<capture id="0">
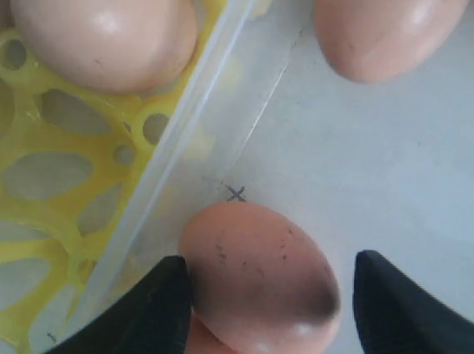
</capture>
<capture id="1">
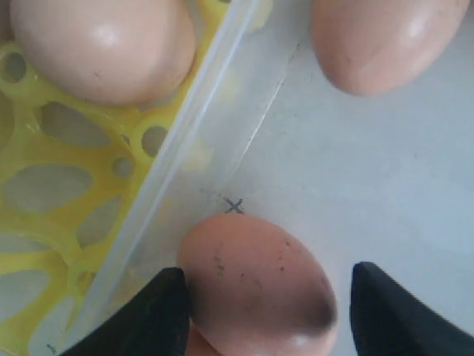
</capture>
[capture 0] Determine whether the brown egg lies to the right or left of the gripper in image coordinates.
left
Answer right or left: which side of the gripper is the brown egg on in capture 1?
left
